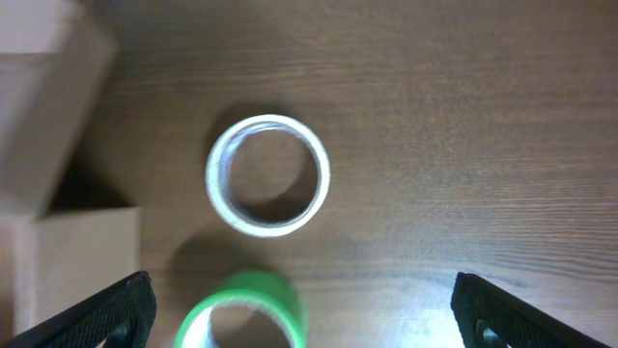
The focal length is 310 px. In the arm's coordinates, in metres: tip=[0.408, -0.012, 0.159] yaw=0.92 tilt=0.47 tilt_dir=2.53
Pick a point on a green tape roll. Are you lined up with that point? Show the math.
Green tape roll: at (258, 290)
Where the gripper would land: (311, 224)
Gap right in the image ≈ -0.036 m
Gap up in the image ≈ -0.042 m
Image right, in the arm's axes = (cos(yaw), sin(yaw)) = (cos(0.92), sin(0.92)) = (0.606, 0.796)
Image up, in the arm's axes = (-sin(yaw), cos(yaw)) = (-0.796, 0.606)
Move = gap right × image right + gap up × image up = -0.036 × (0.606, 0.796) + (-0.042) × (-0.796, 0.606) = (0.012, -0.054) m
Target = tip + move = (0.408, -0.012) + (0.012, -0.054) = (0.420, -0.066) m
Length of the move = √(0.012² + (-0.054)²) = 0.055 m
Lined up (within 0.02 m)? 0.055 ≥ 0.02, so no
